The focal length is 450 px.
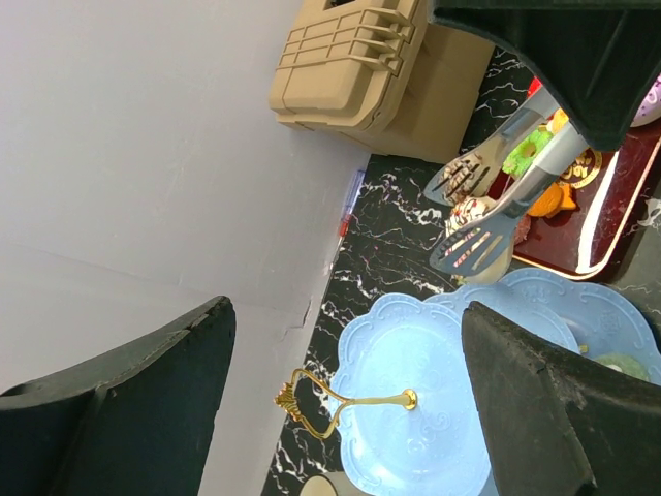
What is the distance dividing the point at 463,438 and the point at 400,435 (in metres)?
0.06

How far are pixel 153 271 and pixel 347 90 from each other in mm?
386

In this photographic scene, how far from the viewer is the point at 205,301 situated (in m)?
0.71

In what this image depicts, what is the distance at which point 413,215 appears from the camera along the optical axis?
660 mm

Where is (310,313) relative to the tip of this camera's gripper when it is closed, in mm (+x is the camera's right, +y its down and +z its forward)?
(-40, 98, 654)

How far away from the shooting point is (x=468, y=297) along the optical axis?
0.40 metres

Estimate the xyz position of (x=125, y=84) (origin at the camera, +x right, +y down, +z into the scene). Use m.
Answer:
(-0.271, -0.217, 0.603)

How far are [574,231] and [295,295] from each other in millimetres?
469

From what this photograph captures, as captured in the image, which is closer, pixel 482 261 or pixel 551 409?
pixel 551 409

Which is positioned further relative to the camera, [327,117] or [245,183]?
[245,183]

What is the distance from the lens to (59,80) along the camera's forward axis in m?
0.57

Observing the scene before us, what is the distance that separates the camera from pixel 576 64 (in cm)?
19.3

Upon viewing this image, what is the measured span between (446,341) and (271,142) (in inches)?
19.63

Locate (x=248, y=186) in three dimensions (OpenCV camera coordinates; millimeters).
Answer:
(-128, -96, 710)

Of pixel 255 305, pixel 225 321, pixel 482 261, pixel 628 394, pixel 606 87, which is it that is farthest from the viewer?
pixel 255 305

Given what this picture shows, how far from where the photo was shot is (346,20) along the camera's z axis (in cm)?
51.8

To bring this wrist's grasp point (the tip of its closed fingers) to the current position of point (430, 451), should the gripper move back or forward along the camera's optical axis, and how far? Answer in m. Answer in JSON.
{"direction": "forward", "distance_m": 0.151}

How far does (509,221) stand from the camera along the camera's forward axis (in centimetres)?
28.2

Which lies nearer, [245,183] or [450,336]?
[450,336]

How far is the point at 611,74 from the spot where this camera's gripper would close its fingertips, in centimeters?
16.0

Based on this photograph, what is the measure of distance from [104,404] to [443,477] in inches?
10.47

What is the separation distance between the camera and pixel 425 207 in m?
0.65

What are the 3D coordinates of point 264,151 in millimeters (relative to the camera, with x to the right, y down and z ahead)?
(-102, -152, 713)

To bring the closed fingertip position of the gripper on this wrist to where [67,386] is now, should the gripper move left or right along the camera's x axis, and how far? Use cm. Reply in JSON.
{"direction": "left", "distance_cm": 5.0}

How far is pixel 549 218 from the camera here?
484mm

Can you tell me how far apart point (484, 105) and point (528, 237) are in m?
0.21

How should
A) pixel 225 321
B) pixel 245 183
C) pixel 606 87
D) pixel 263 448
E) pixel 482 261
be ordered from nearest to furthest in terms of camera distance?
pixel 225 321
pixel 606 87
pixel 482 261
pixel 245 183
pixel 263 448
